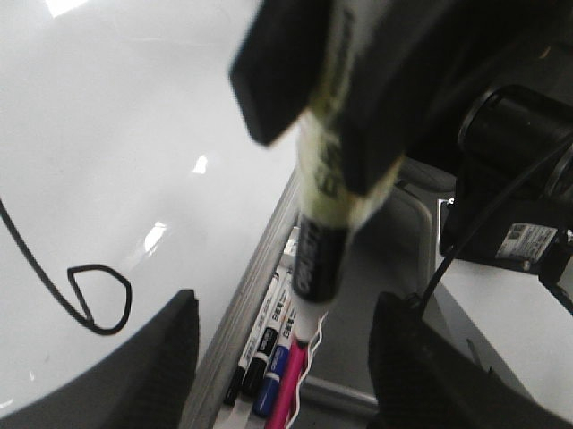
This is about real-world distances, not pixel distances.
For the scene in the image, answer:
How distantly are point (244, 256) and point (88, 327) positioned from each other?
0.366 feet

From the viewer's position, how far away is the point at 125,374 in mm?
73

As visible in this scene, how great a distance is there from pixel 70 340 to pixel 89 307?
1.8 cm

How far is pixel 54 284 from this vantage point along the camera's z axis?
0.692ft

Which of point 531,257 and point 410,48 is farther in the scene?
point 531,257

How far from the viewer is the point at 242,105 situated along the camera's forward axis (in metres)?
0.086

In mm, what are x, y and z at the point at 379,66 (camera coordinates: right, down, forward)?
(16, -22, 75)

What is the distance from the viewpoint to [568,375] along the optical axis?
16.25 inches

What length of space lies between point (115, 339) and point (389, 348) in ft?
0.548

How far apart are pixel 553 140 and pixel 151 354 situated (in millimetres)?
368

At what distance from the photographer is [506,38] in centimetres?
7.5

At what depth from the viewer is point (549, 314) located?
0.435m

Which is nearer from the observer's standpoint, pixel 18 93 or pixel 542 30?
pixel 542 30

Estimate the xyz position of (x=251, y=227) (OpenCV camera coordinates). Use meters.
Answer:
(-0.026, 0.022, 0.315)

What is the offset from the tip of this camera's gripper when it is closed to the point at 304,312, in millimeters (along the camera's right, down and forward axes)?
(5, 0, 9)

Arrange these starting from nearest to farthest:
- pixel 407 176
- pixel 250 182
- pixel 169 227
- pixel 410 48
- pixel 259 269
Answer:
pixel 410 48
pixel 169 227
pixel 259 269
pixel 250 182
pixel 407 176

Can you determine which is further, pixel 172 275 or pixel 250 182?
pixel 250 182

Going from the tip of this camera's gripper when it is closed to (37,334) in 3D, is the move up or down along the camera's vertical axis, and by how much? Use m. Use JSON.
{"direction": "down", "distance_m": 0.028}

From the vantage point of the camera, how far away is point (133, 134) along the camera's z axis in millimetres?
274

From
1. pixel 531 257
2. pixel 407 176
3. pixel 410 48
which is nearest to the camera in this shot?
pixel 410 48

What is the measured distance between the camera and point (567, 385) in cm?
40.9

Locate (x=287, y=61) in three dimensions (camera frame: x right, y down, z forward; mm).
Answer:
(0, -25, 82)

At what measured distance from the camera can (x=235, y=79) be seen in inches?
3.24

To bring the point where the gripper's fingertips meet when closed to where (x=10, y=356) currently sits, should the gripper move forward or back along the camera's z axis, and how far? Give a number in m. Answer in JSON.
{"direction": "forward", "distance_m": 0.072}

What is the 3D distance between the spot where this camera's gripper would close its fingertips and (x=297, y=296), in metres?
0.010

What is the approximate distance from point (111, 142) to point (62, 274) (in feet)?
0.274

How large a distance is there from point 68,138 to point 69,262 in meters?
0.069
